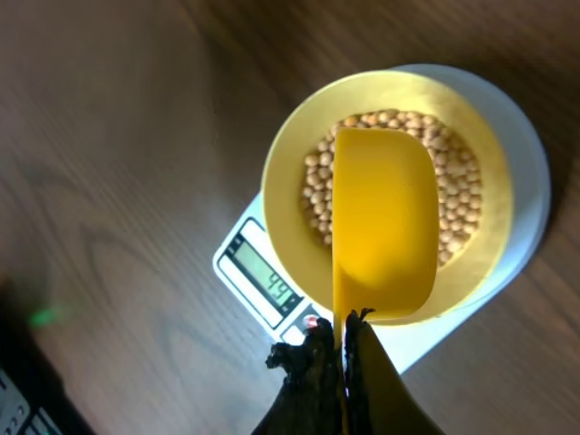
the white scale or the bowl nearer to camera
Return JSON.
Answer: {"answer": "bowl"}
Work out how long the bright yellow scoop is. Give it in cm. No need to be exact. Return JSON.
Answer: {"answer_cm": 6}
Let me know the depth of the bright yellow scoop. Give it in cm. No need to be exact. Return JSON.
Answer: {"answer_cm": 11}
